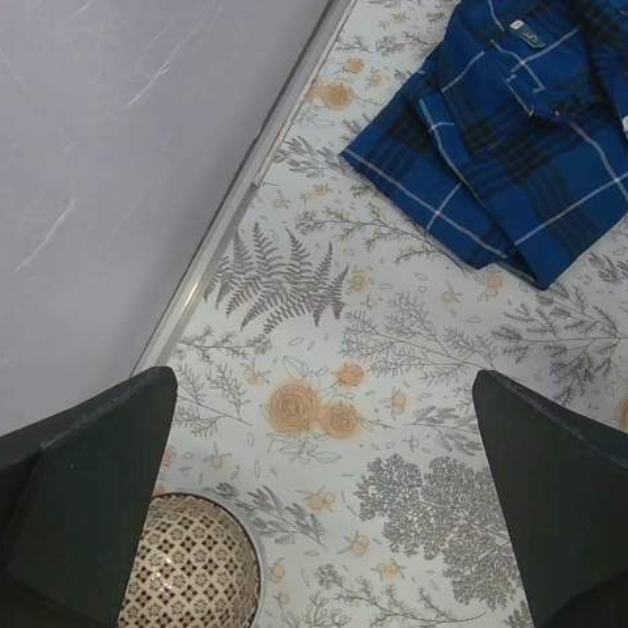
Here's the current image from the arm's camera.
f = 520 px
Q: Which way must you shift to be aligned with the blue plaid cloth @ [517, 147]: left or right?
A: Right.
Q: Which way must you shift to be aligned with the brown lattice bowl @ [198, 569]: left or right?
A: Left.
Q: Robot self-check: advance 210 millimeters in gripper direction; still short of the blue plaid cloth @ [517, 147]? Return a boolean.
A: True
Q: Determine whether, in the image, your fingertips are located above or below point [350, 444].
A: Above.
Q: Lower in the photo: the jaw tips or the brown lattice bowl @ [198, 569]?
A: The brown lattice bowl @ [198, 569].
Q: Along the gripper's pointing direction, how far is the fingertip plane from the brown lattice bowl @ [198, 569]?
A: 8 millimeters.
